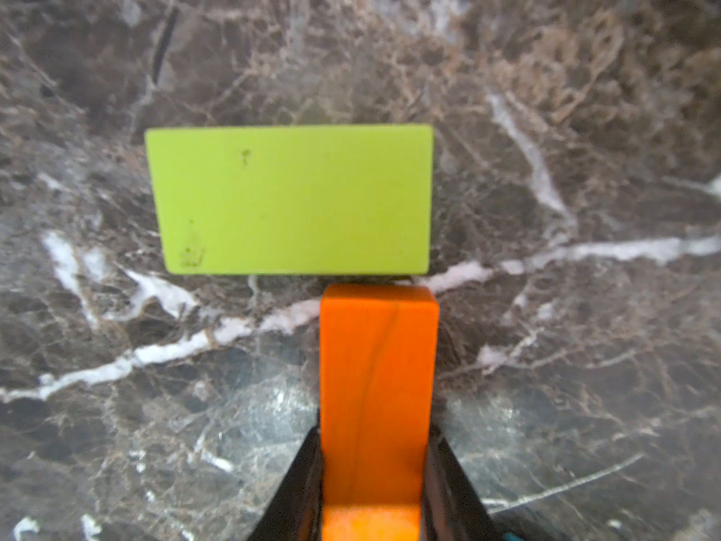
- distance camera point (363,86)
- 7.3 centimetres
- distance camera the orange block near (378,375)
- 7.4 centimetres
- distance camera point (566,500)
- 9.8 centimetres
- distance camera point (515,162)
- 7.5 centimetres
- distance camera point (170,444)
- 10.2 centimetres
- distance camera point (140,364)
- 9.6 centimetres
